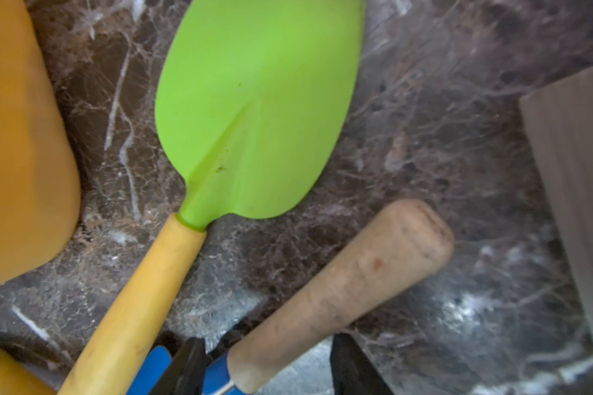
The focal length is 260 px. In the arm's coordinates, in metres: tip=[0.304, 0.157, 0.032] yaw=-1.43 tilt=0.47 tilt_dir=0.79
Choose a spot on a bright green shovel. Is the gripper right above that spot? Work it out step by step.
Bright green shovel: at (256, 84)
Where the gripper would land: (268, 345)
Gap right in the picture ≈ -0.006 m
Gap up in the picture ≈ 0.091 m
Picture right, in the arm's axes = (cos(yaw), sin(yaw)) = (cos(-1.43), sin(-1.43)) = (0.140, -0.990)
Picture up, in the arm's axes = (-sin(yaw), cos(yaw)) = (0.990, 0.140)
Move = gap right × picture right + gap up × picture up = -0.006 × (0.140, -0.990) + 0.091 × (0.990, 0.140) = (0.089, 0.019) m
Target = tip + move = (0.304, 0.157) + (0.089, 0.019) = (0.393, 0.176) m
Distance to move = √(0.089² + 0.019²) = 0.091 m
Lined up (within 0.02 m)? 0.091 ≥ 0.02, so no
